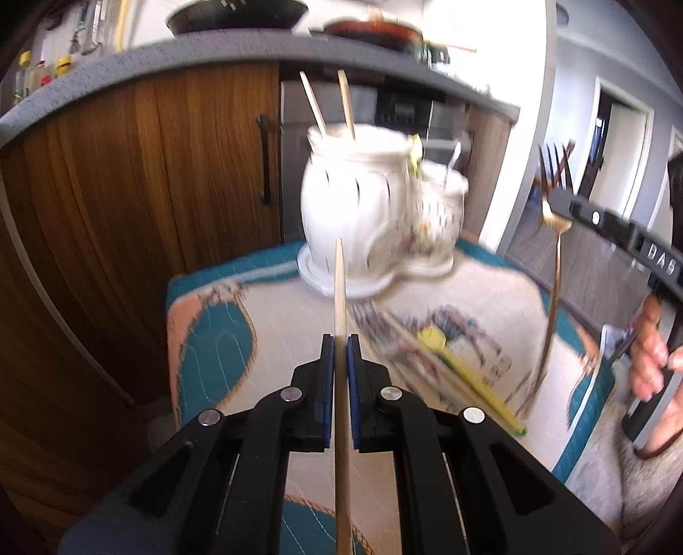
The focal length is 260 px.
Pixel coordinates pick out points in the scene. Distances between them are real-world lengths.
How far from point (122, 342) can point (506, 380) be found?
0.59 metres

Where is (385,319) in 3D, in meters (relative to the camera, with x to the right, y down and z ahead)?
(0.044, 0.037, 0.242)

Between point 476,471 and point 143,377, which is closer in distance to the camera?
point 476,471

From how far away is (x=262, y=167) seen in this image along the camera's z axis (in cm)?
38.1

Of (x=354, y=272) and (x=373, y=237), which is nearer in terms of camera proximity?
(x=373, y=237)

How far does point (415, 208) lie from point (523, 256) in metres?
1.66

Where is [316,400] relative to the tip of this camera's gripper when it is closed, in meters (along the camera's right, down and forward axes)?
(-0.006, 0.003, -0.054)

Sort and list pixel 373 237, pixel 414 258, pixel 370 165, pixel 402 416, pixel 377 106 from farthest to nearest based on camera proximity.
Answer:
1. pixel 377 106
2. pixel 414 258
3. pixel 373 237
4. pixel 370 165
5. pixel 402 416

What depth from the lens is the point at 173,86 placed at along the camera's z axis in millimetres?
221

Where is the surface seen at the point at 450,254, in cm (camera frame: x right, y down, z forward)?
(13.6, -3.0, 29.8)

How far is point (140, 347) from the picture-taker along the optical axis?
40.3 cm

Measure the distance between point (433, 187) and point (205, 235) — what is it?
345 mm

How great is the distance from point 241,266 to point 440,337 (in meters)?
0.22

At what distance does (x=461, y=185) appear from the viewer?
8.97 inches

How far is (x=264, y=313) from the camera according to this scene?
234 mm

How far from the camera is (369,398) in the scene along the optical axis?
78mm

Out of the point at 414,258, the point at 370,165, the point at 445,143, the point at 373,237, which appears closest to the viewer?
the point at 370,165

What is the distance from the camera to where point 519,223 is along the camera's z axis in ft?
5.87

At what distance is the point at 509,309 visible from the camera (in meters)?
0.26

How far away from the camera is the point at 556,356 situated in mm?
206

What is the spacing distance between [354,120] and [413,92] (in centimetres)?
28.2

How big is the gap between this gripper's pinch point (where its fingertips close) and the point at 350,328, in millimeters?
103

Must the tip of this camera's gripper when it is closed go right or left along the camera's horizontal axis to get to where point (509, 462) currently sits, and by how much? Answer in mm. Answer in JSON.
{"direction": "right", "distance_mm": 45}

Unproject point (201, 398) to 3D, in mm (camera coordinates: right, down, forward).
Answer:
(-102, 89, 162)

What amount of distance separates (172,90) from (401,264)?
1.201 ft

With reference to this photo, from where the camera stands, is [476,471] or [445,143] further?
[445,143]

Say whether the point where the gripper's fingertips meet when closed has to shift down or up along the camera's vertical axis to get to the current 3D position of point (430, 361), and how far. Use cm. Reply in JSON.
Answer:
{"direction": "down", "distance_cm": 3.5}
